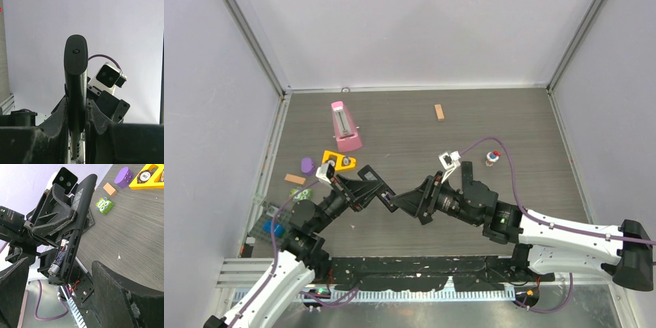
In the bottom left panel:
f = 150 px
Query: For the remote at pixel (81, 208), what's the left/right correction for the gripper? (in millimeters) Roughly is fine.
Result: 25 mm right
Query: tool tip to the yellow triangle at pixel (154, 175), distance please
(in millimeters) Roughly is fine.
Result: 426 mm
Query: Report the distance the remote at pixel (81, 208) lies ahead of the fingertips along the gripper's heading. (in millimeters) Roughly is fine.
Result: 64 mm
